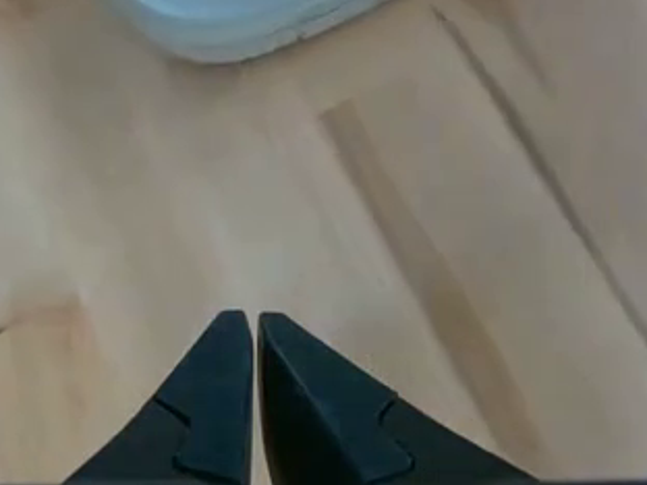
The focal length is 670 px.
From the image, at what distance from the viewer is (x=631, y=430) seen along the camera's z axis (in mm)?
161

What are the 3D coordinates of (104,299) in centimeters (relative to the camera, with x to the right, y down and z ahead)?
(-6.2, 1.6, 18.4)

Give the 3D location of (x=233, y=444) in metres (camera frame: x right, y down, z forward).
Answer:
(-0.009, 0.019, 0.065)

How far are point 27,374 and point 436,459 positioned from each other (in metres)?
0.150

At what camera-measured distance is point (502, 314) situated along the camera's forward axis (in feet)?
0.558

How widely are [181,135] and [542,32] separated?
0.098 meters

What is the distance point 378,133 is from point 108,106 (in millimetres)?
80

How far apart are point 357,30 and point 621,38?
0.064m

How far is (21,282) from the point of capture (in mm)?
188

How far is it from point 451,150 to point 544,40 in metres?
0.036

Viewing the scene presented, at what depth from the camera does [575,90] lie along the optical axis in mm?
178

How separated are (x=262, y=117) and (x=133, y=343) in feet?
0.236

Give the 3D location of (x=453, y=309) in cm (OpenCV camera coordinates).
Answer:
(3.0, 1.6, 17.2)

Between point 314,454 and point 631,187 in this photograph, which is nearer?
point 314,454

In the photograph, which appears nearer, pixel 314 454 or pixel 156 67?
pixel 314 454

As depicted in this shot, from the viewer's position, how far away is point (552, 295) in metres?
0.169

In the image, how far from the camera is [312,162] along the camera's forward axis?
0.183 metres

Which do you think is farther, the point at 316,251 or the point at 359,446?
the point at 316,251

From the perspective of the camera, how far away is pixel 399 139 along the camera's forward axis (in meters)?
0.181

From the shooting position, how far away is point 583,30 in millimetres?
180

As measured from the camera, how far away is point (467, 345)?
170 millimetres
